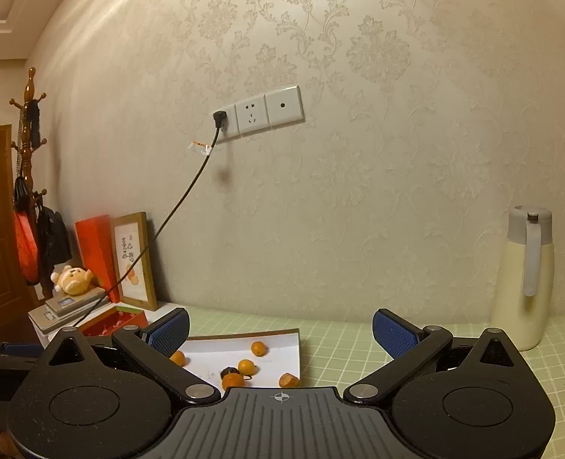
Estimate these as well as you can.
Would you say point (x=454, y=350) is behind point (x=299, y=110), depth-wise, from the camera's view?
No
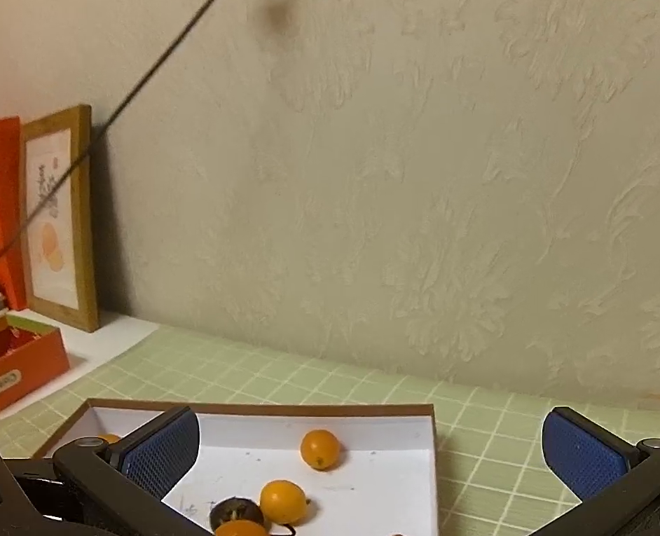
Would you say point (x=360, y=114) is behind point (x=193, y=166), depth-wise, from the camera's view?
No
